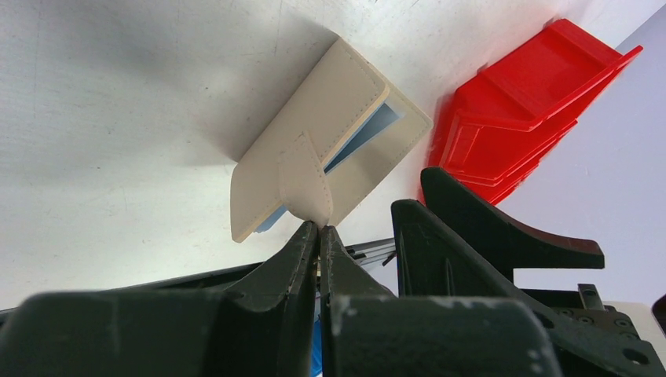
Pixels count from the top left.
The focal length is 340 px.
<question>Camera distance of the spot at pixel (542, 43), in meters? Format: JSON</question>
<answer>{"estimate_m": 0.345}</answer>
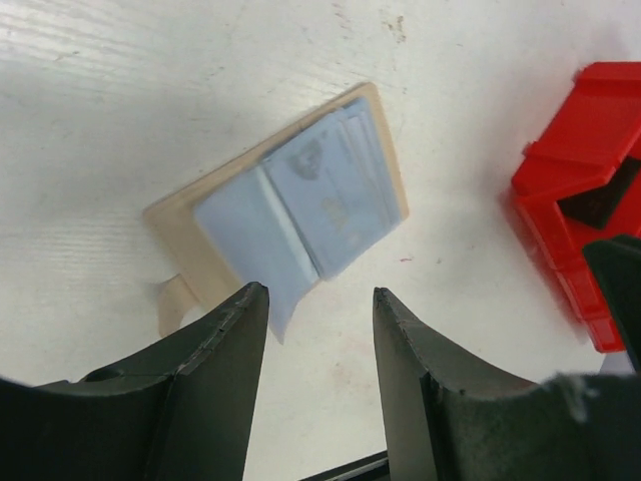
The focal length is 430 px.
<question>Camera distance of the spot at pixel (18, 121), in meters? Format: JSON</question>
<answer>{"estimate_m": 0.185}</answer>
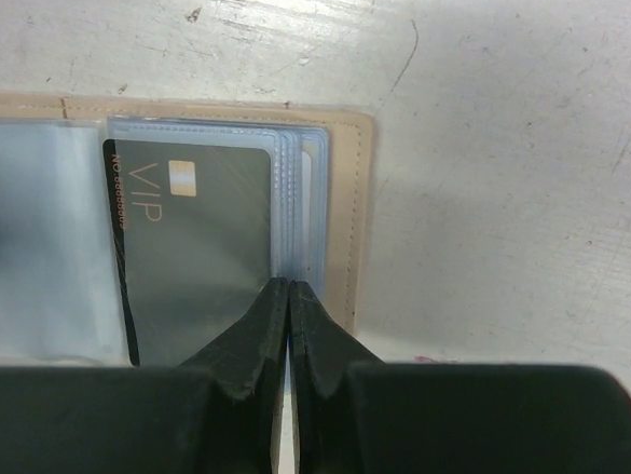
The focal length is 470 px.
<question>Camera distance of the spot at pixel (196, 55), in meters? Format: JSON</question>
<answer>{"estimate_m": 0.142}</answer>
